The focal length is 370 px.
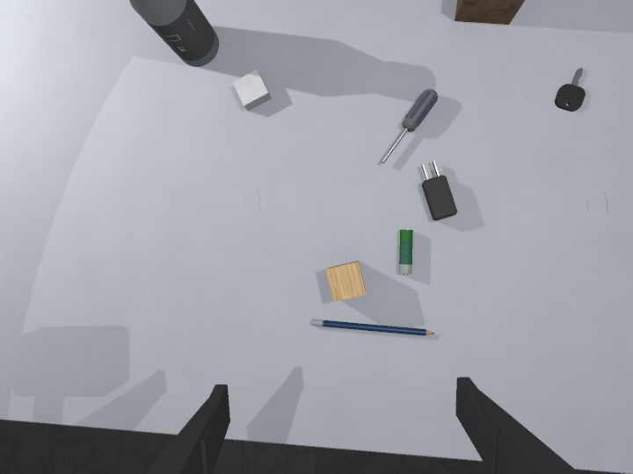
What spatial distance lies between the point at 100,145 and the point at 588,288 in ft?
2.002

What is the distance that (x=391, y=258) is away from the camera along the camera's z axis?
1.414 ft

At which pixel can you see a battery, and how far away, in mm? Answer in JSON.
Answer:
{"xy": [405, 252], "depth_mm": 415}

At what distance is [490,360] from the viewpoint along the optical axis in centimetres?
41.5

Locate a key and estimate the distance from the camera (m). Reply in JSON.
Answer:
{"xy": [571, 94], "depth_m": 0.410}

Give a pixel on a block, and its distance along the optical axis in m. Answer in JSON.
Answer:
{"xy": [345, 281], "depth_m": 0.400}

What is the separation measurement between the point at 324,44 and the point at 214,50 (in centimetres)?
13.7

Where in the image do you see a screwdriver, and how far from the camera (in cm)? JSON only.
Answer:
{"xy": [415, 116], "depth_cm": 41.5}

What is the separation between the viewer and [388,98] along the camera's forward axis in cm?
43.7

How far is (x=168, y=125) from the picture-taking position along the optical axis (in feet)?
1.540

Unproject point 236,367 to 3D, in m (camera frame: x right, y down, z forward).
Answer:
(-0.098, 0.159, 0.449)

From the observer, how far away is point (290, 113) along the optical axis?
451 millimetres

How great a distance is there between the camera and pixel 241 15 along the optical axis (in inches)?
18.20

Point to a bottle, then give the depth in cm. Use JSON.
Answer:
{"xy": [181, 28], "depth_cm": 39.3}

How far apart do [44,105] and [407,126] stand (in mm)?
474

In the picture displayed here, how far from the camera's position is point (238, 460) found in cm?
111.6

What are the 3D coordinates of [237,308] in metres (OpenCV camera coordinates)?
(-0.096, 0.088, 0.451)

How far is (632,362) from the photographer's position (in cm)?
39.7

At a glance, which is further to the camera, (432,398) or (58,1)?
(58,1)

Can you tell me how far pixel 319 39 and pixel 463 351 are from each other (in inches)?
16.03

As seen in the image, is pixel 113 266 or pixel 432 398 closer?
pixel 432 398

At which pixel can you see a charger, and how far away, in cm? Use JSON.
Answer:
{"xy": [439, 196], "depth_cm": 40.9}
